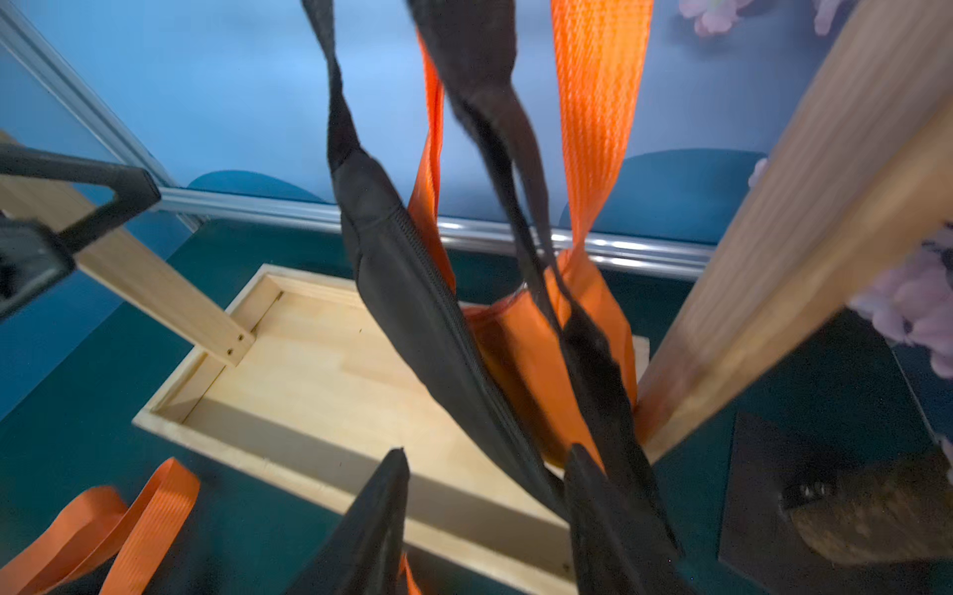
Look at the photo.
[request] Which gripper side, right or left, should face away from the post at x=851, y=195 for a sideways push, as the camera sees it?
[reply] left
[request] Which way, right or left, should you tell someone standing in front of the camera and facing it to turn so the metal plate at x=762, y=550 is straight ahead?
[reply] left
